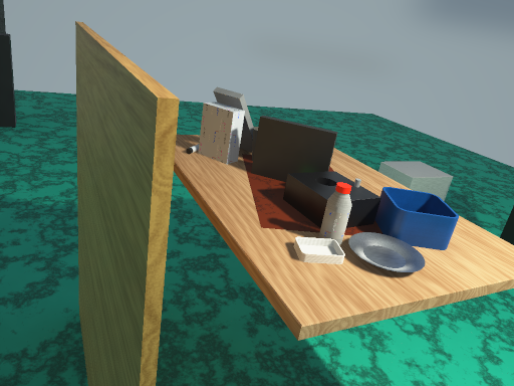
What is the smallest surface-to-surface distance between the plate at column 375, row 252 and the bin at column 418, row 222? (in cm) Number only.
1.1
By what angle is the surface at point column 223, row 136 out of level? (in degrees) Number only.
90
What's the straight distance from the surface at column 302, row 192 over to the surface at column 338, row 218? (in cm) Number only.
15.9
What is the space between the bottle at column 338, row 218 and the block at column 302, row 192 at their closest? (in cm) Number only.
1.1
